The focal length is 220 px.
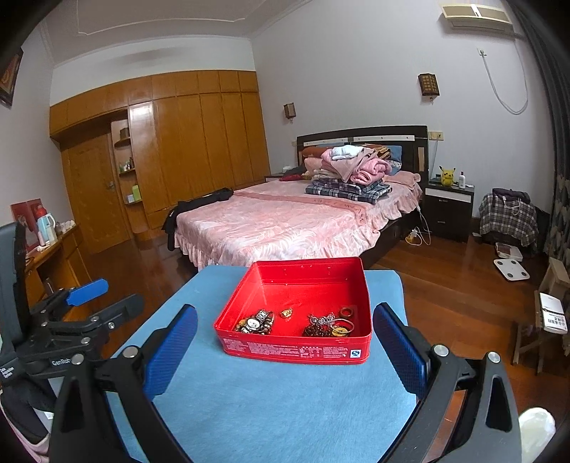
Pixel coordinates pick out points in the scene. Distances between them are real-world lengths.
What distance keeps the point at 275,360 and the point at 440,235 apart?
1.977m

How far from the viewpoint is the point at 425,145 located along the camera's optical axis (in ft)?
5.724

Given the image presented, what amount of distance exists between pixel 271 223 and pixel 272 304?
0.721m

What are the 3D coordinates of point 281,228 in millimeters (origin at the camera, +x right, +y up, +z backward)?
(-17, 72, -1057)

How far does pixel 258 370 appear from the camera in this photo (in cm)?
31.0

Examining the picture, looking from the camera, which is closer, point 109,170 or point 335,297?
point 335,297

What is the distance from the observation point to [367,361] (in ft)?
0.954

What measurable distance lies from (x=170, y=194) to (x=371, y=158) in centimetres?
279.2

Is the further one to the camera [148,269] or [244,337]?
[148,269]

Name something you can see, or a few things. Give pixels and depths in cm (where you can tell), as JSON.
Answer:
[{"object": "small gold charm", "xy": [286, 313], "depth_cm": 42.3}, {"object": "watch", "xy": [253, 322], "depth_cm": 39.0}, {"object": "bed", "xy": [285, 220], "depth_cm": 115.7}, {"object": "wooden wardrobe", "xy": [185, 142], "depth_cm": 283.4}, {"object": "gold bangle", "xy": [342, 326]}]

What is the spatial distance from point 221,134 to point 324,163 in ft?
7.994

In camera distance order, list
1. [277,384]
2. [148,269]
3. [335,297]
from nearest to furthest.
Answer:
[277,384] < [335,297] < [148,269]

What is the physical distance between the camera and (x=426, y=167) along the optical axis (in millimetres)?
1812

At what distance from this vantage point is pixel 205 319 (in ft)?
1.441

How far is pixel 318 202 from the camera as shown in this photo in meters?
1.418

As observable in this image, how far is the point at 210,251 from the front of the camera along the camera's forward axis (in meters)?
1.129

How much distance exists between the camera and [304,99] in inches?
107.49

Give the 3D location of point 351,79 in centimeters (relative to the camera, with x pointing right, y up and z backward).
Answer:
(81.7, 200.9, -205.5)
